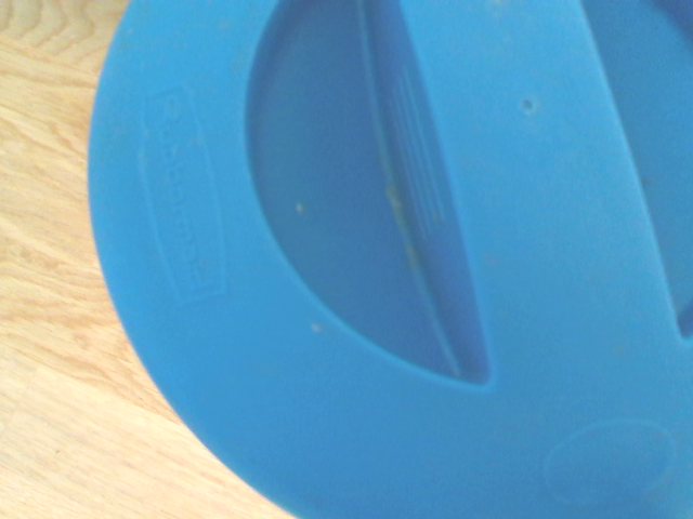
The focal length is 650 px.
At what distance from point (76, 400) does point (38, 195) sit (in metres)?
0.109

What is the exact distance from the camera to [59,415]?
0.323 meters

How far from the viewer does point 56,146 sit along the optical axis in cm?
35.2

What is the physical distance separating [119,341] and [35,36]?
17.7 cm

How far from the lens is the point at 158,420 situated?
32.4 cm

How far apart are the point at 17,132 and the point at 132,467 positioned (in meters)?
0.186

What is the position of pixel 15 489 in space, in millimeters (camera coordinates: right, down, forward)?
(-158, 112, 314)

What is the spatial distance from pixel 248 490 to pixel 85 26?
0.868ft

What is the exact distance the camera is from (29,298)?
0.334m

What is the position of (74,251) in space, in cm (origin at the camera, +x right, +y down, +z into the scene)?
(-14.1, -0.1, 34.1)

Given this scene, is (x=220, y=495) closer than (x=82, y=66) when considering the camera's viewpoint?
Yes

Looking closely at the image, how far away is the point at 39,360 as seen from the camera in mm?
328

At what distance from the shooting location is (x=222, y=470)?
31.9cm

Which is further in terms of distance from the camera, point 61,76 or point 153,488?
point 61,76

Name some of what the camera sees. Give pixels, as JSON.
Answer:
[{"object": "blue lid", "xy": [356, 260]}]

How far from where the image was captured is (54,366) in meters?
0.328

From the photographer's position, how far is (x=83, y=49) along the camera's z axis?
36.5 cm
